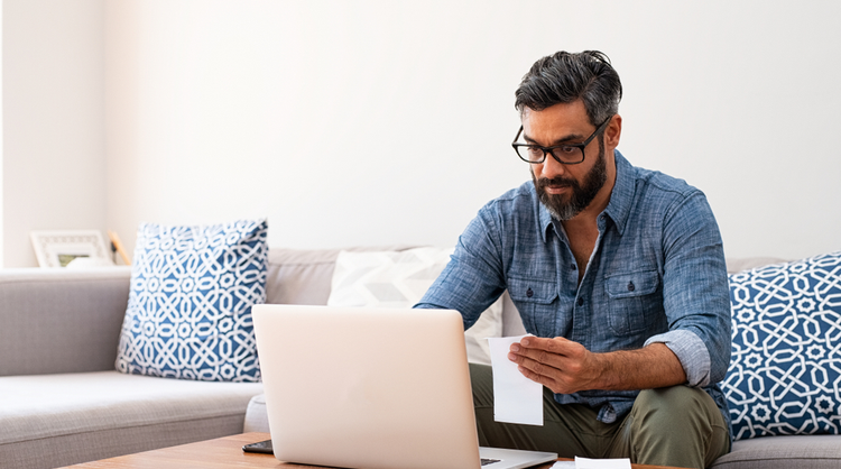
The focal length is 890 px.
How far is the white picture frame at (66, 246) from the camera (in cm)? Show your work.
Edge pixels: (33, 249), (106, 246)
Actual size ≈ 28.6 cm
Size in the image = sqrt((106 - 33)^2 + (249 - 246)^2) = 73 px
Distance = focal length * actual size / size in the image = 890 * 28.6 / 73 = 348.7 cm
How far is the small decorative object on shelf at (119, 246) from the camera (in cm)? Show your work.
Edge pixels: (108, 230), (126, 265)
Actual size ≈ 15.4 cm
Size in the image = sqrt((126 - 108)^2 + (265 - 230)^2) = 39 px
Distance = focal length * actual size / size in the image = 890 * 15.4 / 39 = 351.4 cm
